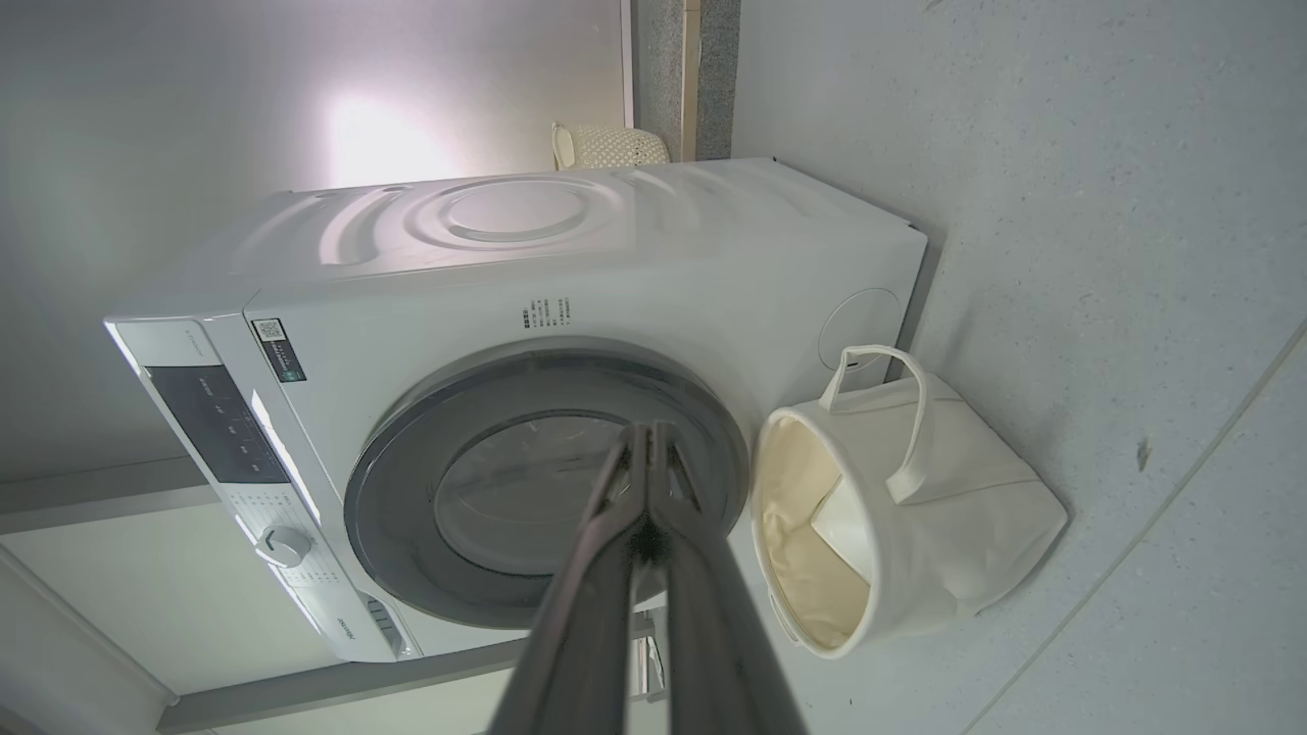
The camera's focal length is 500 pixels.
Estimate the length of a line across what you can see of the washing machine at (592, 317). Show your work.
Actual span ≈ 84.2 cm
Edge pixels: (223, 503), (842, 192)
Apparent span = √((842 - 223)² + (503 - 192)²) = 693 px
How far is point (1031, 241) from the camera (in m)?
0.47
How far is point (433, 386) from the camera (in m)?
0.49
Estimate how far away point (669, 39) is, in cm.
107.0
